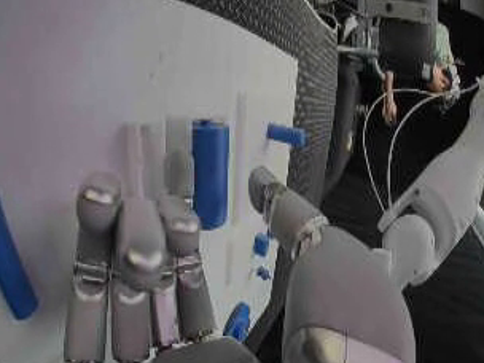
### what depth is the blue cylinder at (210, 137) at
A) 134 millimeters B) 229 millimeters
A) 134 millimeters

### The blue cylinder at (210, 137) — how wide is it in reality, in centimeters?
2.2 centimeters

